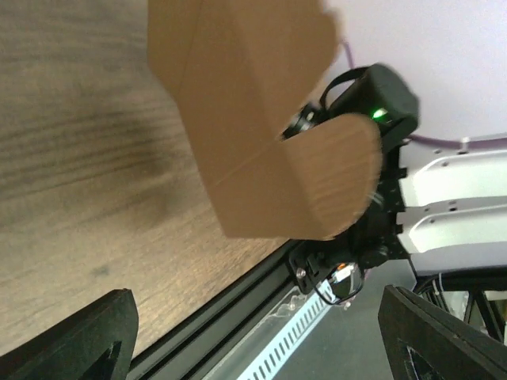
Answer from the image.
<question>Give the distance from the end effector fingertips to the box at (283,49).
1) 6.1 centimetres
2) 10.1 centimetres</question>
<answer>2)</answer>
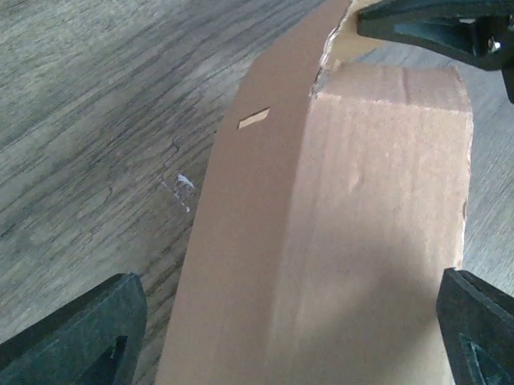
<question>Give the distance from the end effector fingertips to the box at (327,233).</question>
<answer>2.1 centimetres</answer>
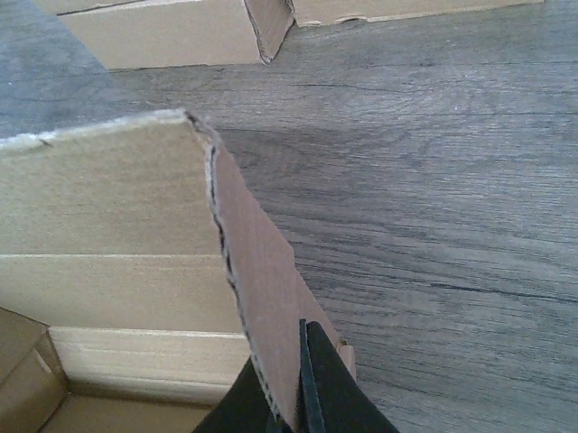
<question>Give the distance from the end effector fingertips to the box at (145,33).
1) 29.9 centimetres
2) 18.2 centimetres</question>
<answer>1)</answer>
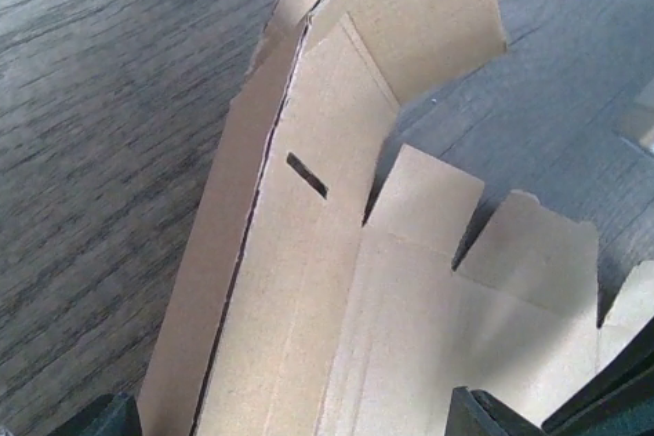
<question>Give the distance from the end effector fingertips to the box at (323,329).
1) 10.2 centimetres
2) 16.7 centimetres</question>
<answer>1)</answer>
